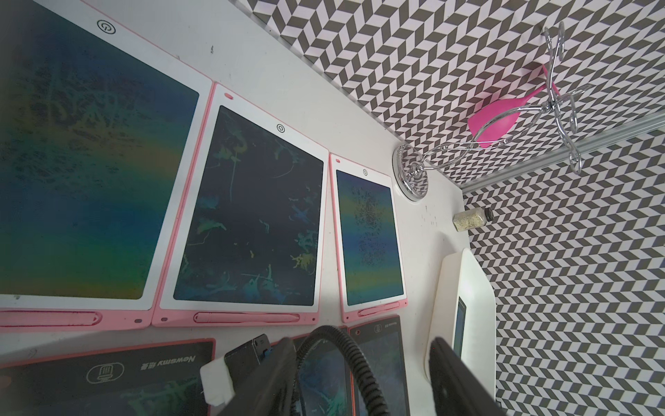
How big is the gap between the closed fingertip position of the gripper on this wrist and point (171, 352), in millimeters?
233

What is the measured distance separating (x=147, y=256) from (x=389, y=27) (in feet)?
1.655

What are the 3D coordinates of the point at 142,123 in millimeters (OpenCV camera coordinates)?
(-225, -98, 254)

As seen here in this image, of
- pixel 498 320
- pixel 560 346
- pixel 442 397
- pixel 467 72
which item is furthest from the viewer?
pixel 498 320

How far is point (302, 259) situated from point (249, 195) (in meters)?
0.117

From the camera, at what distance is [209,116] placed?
30.5cm

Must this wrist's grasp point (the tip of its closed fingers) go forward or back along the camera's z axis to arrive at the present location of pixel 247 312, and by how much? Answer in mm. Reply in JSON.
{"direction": "forward", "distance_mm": 191}

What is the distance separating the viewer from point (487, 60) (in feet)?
1.635

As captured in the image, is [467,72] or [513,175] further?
[513,175]

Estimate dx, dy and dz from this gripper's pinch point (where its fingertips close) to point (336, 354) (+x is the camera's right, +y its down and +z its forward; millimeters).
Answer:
(-19, 145, 266)

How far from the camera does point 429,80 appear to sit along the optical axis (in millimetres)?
534

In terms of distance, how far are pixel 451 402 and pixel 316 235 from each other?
12.76 inches

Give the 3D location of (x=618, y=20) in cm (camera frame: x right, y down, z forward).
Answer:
(49.8, -34.8, 42.9)

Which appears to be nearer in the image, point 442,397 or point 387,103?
point 442,397

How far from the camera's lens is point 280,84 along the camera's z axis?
39.8 cm

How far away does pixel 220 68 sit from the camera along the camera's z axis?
33.1 centimetres

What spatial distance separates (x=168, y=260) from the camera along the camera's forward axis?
0.243 metres

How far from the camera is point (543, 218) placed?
780mm

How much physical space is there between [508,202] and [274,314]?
0.906 meters

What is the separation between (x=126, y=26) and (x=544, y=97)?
790mm

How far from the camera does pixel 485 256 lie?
88.9 cm

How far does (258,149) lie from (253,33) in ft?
0.631

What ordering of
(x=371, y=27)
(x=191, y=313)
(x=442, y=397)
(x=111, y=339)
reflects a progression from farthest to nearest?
(x=371, y=27), (x=191, y=313), (x=111, y=339), (x=442, y=397)

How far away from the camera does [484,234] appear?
0.905 metres

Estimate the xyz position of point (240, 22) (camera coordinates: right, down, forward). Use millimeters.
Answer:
(-171, -294, 369)

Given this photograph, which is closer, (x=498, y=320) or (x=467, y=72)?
(x=467, y=72)

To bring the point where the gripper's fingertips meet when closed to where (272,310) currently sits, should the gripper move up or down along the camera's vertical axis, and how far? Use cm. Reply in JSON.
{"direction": "down", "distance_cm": 6.1}
